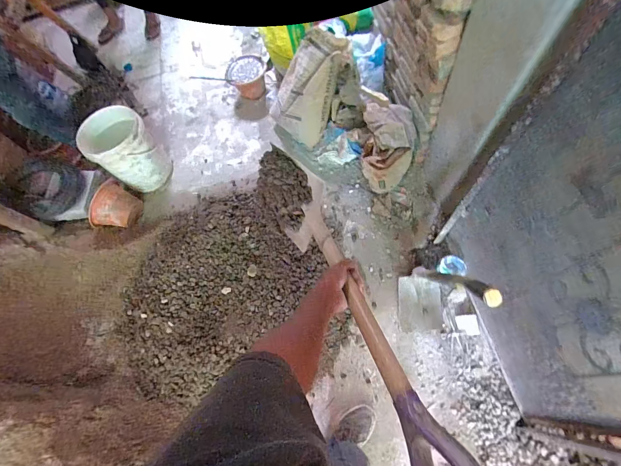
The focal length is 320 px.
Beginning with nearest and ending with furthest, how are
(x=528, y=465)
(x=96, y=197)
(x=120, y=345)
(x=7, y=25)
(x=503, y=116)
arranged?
1. (x=503, y=116)
2. (x=528, y=465)
3. (x=120, y=345)
4. (x=96, y=197)
5. (x=7, y=25)

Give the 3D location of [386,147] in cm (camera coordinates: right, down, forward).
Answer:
(29.8, -33.2, 124.8)

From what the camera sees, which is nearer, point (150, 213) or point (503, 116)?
point (503, 116)

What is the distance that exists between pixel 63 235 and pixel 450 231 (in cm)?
170.2

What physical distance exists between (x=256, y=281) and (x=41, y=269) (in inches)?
35.99

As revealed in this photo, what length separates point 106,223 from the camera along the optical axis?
148.0cm

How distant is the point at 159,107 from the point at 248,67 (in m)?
0.60

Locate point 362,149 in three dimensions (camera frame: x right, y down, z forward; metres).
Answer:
(0.240, -0.384, 1.467)

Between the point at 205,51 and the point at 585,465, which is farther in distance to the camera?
the point at 205,51

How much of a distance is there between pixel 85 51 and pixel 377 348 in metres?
2.46

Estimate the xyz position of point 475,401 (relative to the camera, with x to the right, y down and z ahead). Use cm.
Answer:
(59.4, 60.7, 115.2)

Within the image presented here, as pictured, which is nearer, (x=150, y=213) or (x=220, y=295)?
(x=220, y=295)

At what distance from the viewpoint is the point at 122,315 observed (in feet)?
4.61

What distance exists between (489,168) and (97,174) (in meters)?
1.76

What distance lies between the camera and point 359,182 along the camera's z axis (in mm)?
1566

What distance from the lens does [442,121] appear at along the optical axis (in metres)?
1.20

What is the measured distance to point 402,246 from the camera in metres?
1.43

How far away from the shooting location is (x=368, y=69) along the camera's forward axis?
1471 millimetres

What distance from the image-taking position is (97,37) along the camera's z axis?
2205mm

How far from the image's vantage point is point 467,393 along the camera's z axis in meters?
1.17

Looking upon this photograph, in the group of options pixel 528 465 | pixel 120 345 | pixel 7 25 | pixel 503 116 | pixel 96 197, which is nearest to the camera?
pixel 503 116

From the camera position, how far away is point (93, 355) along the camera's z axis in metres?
1.32

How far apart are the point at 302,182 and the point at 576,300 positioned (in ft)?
2.51
